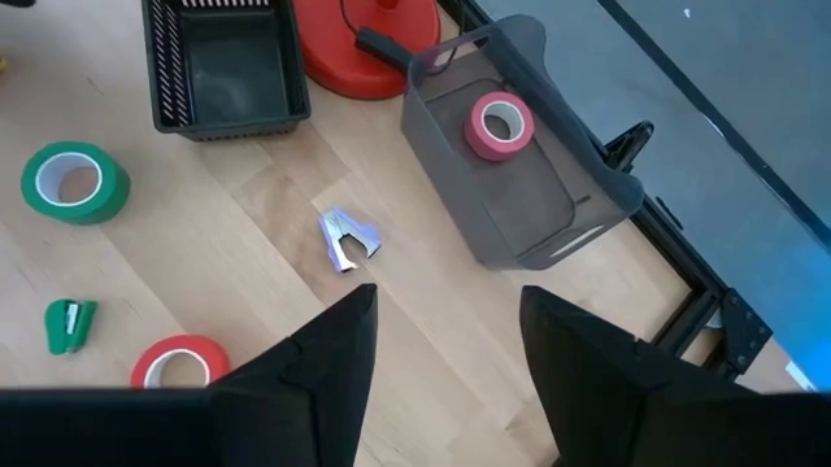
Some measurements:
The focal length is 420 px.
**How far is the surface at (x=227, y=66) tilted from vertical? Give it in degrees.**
89

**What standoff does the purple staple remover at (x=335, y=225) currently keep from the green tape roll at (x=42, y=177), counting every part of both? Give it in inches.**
6

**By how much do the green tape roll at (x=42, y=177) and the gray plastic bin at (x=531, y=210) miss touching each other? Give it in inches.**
9

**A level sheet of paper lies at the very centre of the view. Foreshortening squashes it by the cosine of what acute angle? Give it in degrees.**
17

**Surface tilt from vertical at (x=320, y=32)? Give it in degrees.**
85

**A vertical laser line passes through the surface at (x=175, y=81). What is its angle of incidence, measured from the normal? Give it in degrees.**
78

